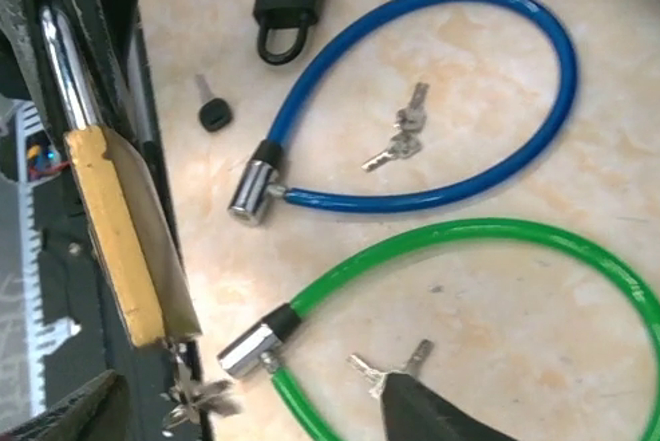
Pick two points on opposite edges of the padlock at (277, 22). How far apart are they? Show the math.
Physical size ≈ 4.7 cm
Edges: (257, 22), (316, 22)
Size in the image = 316 - 257 = 59 px
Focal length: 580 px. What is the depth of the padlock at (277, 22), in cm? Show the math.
Depth = focal length * physical size / size in the image = 580 * 4.7 / 59 = 46.2 cm
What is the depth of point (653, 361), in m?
0.316
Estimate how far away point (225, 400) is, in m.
0.386
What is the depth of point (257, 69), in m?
0.466
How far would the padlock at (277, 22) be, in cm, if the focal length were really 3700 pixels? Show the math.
Depth = focal length * physical size / size in the image = 3700 * 4.7 / 59 = 294.7 cm
